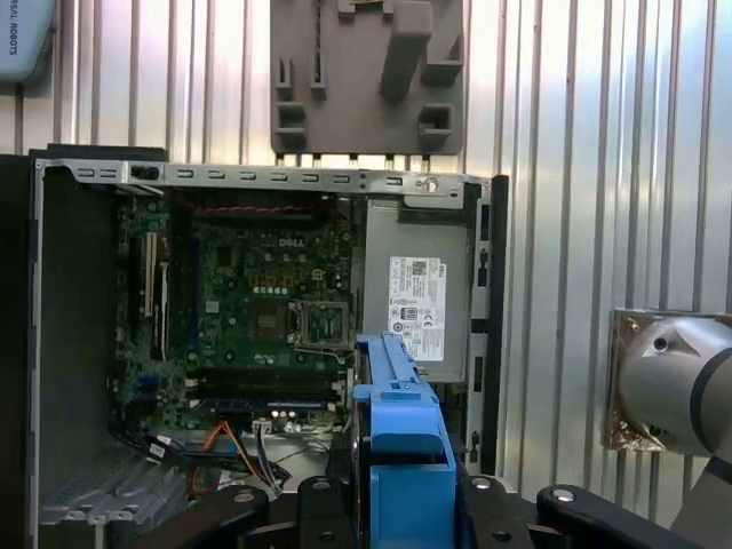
Input: Measure the point at 586,500 to the point at 193,352, straight line. Give it in mm.
Output: Around 436 millimeters.
Input: Am I right that the point at 398,120 is closer to the camera than the point at 586,500, or not?
Output: no
Input: Looking from the camera, how much further away is the point at 626,501 than the point at 496,394 (mm)?
Output: The point at 626,501 sits 190 millimeters further back.
Input: What distance is the point at 193,352 from the camera at (mm)?
Output: I'd say 477 millimeters.
Input: Give the 3D distance separating the point at 631,367 and the point at 496,394. Give it in mm.
Output: ~249 millimeters
